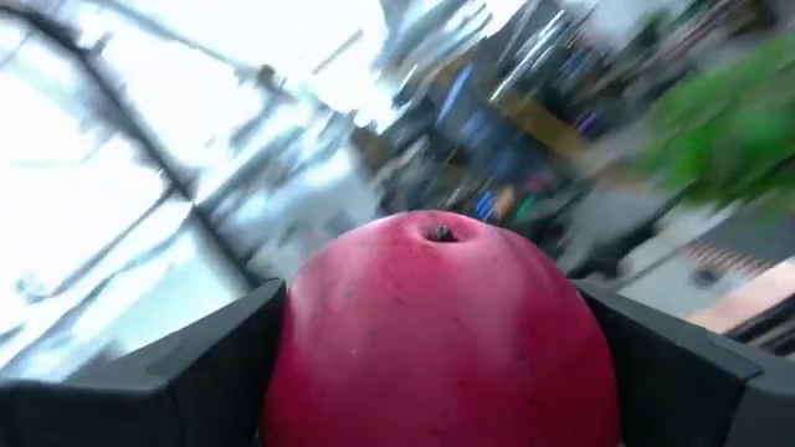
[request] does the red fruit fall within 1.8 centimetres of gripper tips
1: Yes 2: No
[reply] 2: No
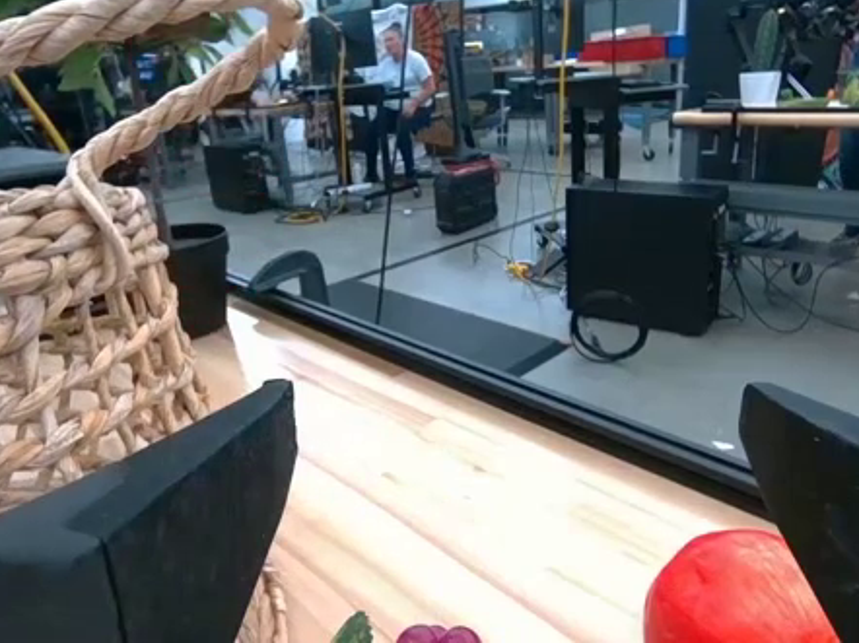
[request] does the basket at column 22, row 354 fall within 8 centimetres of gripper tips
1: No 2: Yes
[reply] 1: No
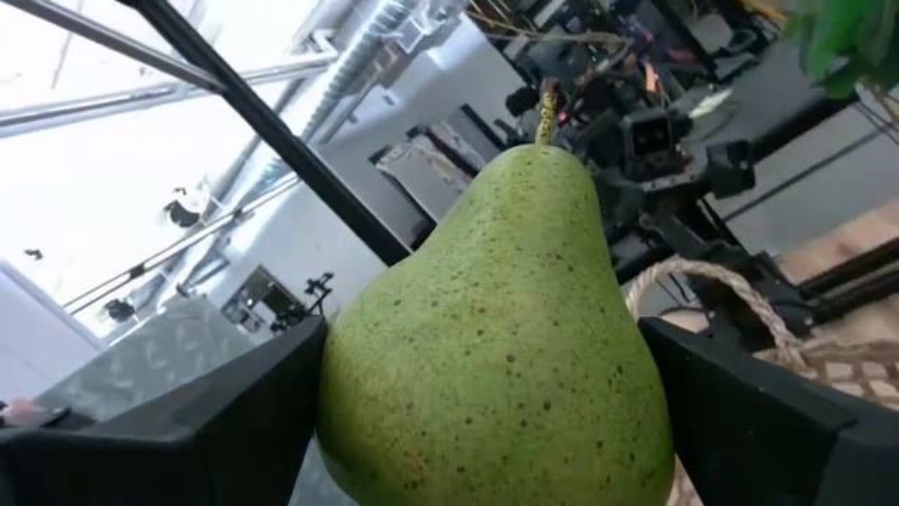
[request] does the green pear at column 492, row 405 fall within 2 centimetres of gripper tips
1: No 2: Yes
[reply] 1: No
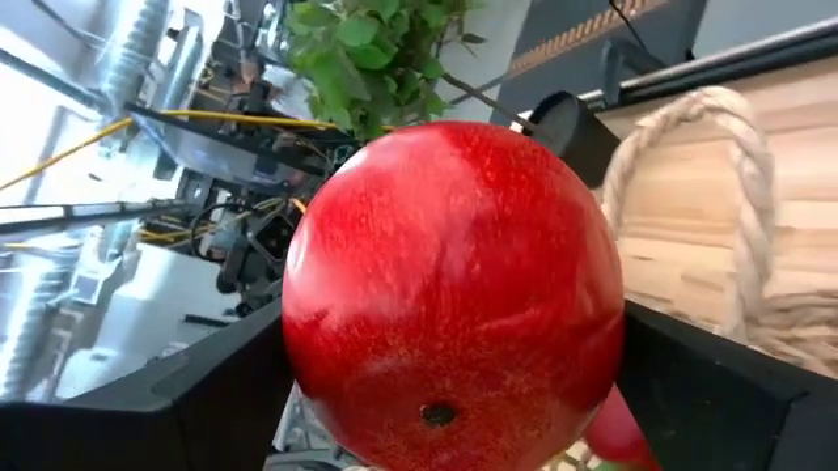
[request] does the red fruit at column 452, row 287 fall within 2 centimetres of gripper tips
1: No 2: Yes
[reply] 1: No
